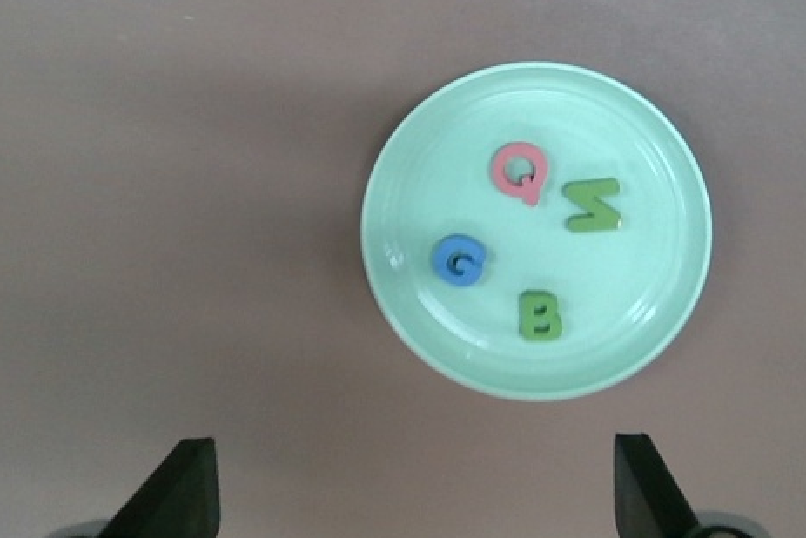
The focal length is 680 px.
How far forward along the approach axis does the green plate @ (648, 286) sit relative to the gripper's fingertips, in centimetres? 23.6 cm forward.
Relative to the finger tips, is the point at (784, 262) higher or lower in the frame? Higher.
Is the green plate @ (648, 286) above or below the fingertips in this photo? Above.
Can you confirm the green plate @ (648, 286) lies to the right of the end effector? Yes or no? Yes.
